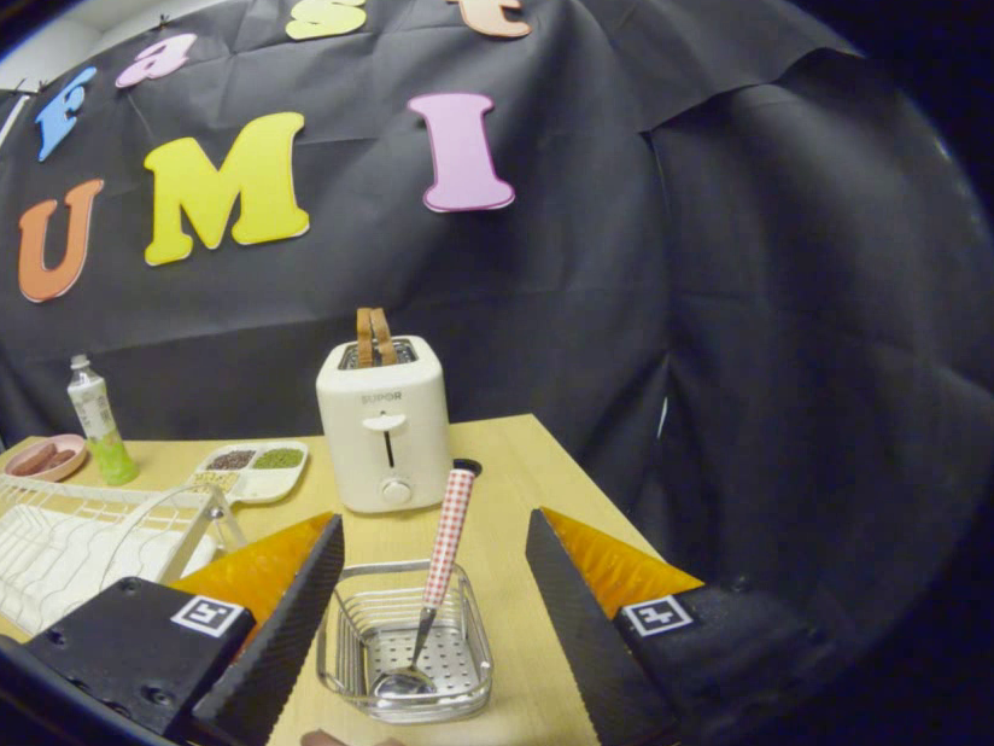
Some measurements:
Q1. open gripper how much for the cream toaster?
1. 11.7 centimeters
2. 21.7 centimeters
A1. 1

Q2. Depth check: which is nearer the camera, the cream toaster or the small green bottle?
1. the cream toaster
2. the small green bottle
A2. 1

